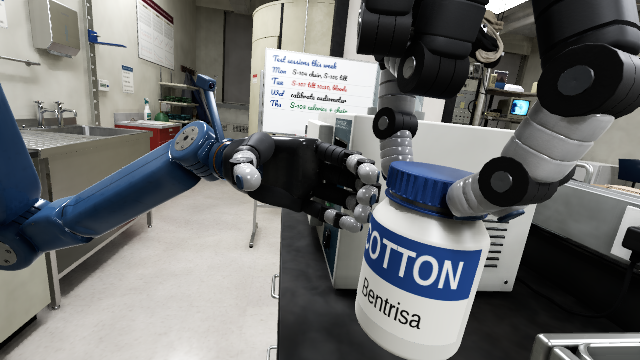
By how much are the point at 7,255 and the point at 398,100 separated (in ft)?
2.416

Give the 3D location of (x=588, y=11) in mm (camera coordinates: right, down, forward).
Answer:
(84, -52, 88)

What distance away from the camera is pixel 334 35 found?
252.7 cm

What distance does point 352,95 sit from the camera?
2.485 meters

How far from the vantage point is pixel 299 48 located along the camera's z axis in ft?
10.416

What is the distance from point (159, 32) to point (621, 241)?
478.7 cm

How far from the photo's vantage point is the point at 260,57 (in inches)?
138.10

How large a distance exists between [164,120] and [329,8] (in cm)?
249.9

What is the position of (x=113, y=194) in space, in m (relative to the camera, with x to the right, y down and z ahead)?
(-0.349, 0.024, 0.479)

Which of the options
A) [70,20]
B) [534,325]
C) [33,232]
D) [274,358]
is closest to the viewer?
[534,325]

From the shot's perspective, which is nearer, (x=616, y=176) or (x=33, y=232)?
(x=33, y=232)

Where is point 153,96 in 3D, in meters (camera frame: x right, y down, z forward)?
(-2.242, -1.124, 3.818)

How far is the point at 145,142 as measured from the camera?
2396 millimetres

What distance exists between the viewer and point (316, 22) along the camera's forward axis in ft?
10.111

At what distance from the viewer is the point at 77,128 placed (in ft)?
7.576

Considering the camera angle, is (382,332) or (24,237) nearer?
(382,332)

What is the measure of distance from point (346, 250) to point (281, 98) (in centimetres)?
214.9

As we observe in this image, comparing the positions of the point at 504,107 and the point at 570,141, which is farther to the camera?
the point at 504,107

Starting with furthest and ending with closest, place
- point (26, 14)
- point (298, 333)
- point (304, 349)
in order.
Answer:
point (26, 14) > point (298, 333) > point (304, 349)

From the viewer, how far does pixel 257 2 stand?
535.2 cm

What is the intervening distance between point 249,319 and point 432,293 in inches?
68.06

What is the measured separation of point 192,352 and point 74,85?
2.394m

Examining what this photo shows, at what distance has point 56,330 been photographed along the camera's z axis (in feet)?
4.701
